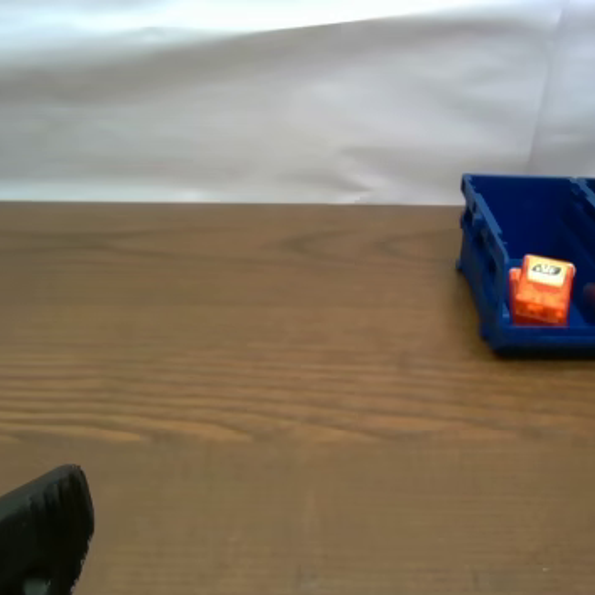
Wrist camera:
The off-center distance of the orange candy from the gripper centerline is 0.125 meters right.
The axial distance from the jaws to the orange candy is 0.296 meters.
